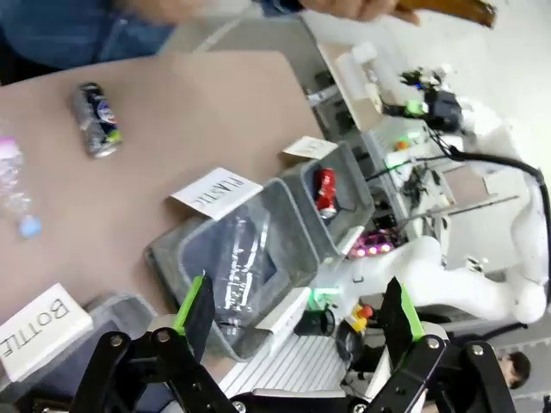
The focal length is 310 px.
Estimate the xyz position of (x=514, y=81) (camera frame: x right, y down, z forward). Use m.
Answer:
(2.213, -1.207, 2.111)

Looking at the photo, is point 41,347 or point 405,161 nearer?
point 41,347

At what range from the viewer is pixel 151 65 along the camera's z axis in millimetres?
543

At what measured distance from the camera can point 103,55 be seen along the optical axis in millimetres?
480

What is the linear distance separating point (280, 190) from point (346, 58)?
152.8 cm

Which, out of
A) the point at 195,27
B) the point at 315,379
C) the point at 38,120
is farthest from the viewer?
the point at 195,27

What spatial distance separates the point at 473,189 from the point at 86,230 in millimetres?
2668

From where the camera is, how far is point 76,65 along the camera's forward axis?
47.7 cm

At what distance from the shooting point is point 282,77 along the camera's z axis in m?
0.882

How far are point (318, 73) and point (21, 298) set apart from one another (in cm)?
321.3

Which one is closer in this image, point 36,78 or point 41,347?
point 41,347

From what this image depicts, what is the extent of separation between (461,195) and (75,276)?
2692 mm

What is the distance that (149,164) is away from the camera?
0.504 meters

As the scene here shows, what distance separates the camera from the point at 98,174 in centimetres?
43.1

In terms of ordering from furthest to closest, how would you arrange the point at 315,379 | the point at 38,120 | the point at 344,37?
the point at 344,37
the point at 315,379
the point at 38,120

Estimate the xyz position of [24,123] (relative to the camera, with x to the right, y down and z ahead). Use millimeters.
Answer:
(-374, -131, 344)

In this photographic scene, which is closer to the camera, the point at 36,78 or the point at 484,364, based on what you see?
the point at 484,364

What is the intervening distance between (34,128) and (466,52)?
10.449 feet

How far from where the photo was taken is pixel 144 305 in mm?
354

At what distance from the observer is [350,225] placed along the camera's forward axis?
84.4 cm

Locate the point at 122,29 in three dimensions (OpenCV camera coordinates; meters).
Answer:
(-0.272, -0.323, 0.443)

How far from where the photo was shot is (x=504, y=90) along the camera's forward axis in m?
2.220

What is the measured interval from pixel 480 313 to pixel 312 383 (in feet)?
1.777
